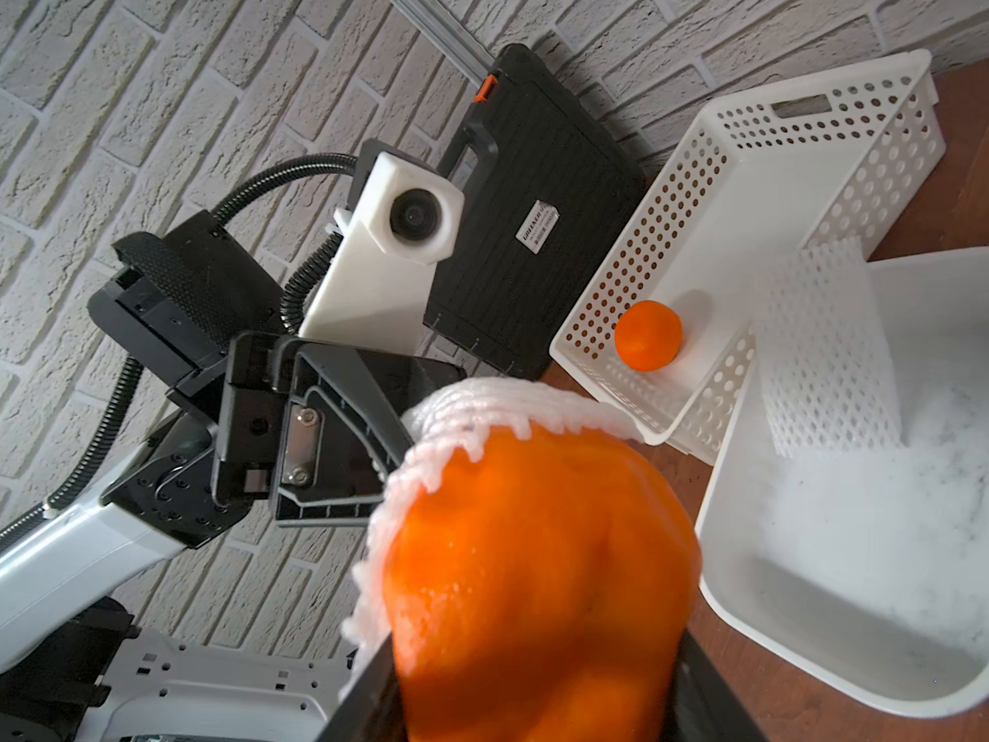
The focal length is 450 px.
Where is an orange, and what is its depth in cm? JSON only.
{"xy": [538, 585], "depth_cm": 7.3}
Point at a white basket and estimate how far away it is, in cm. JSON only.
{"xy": [755, 153], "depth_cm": 52.8}
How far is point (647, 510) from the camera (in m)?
0.08
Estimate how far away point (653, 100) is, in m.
0.64
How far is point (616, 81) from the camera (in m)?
0.65
